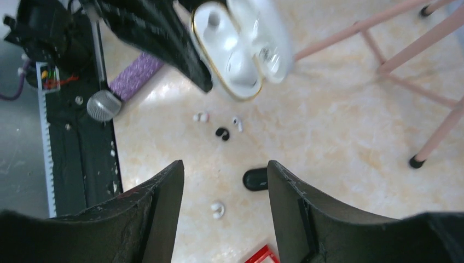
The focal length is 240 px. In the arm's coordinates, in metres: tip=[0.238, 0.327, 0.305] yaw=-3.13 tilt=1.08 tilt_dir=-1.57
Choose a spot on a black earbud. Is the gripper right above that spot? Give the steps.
Black earbud: at (222, 133)
Where the gripper would land: (223, 178)
Offset right in the picture ≈ -0.002 m
Offset up in the picture ≈ 0.081 m
Picture right, in the arm's axes = (cos(yaw), sin(yaw)) = (cos(-3.13), sin(-3.13)) = (-1.000, -0.012)
Picture up, in the arm's axes = (-sin(yaw), cos(yaw)) = (0.012, -1.000)
Move = offset right · picture right + offset up · picture up = -0.002 · (-1.000, -0.012) + 0.081 · (0.012, -1.000) = (0.003, -0.081) m
New position = tip + move = (0.238, 0.327) + (0.003, -0.081) = (0.241, 0.246) m
Length of the move = √(0.003² + (-0.081)²) = 0.081 m
Lined up (within 0.02 m)? 0.081 ≥ 0.02, so no
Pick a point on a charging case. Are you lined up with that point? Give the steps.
Charging case: at (241, 38)
Where the gripper would land: (223, 178)
Offset right in the picture ≈ 0.007 m
Offset up in the picture ≈ 0.061 m
Picture right, in the arm's axes = (cos(yaw), sin(yaw)) = (cos(-3.13), sin(-3.13)) = (-1.000, -0.012)
Picture up, in the arm's axes = (-sin(yaw), cos(yaw)) = (0.012, -1.000)
Move = offset right · picture right + offset up · picture up = 0.007 · (-1.000, -0.012) + 0.061 · (0.012, -1.000) = (-0.006, -0.061) m
New position = tip + move = (0.238, 0.327) + (-0.006, -0.061) = (0.232, 0.266) m
Length of the move = √((-0.006)² + (-0.061)²) = 0.061 m
Lined up (within 0.02 m)? 0.061 ≥ 0.02, so no
